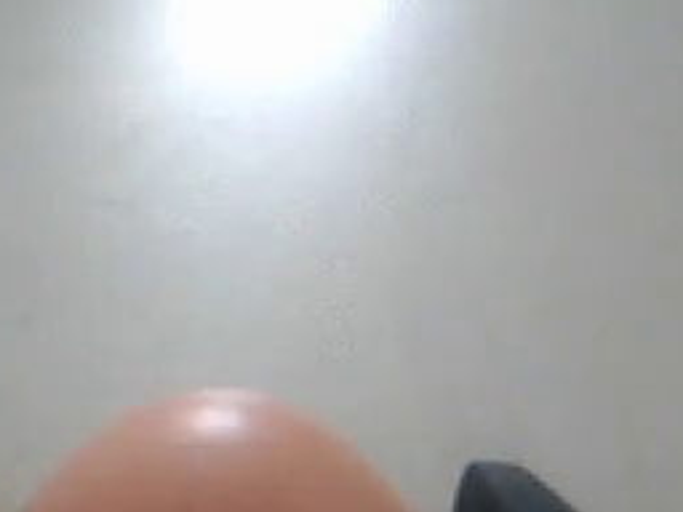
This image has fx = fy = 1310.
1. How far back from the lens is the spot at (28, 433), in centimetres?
24.2 centimetres.
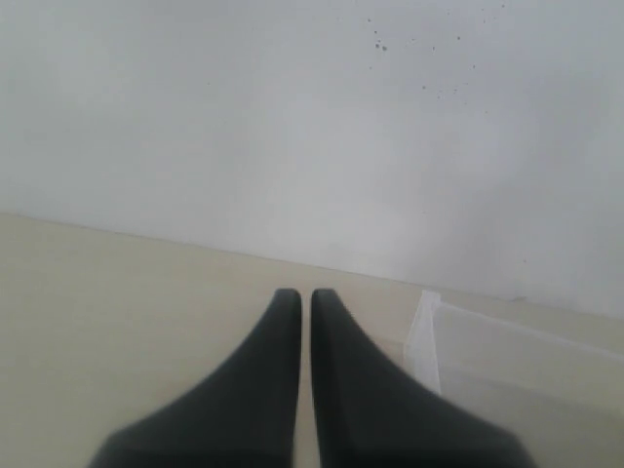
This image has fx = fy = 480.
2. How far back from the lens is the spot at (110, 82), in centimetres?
60.2 centimetres.
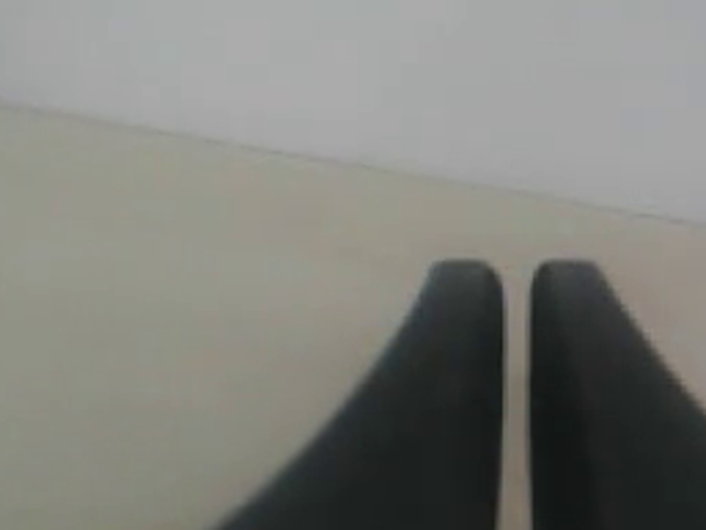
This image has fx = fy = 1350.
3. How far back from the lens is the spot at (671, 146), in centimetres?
60.5 centimetres.
